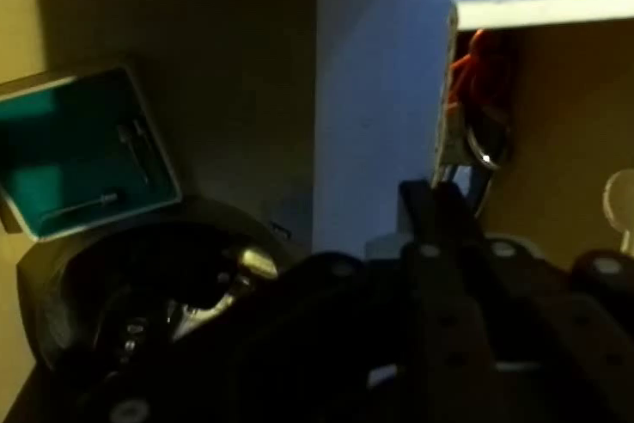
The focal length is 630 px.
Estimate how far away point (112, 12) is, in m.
0.261
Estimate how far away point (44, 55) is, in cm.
26.5
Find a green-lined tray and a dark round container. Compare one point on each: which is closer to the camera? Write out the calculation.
Green-lined tray: at (70, 144), depth ≈ 27.8 cm
Dark round container: at (147, 297), depth ≈ 31.4 cm
Comparison: 27.8 < 31.4
Answer: green-lined tray
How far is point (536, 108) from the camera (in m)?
0.299
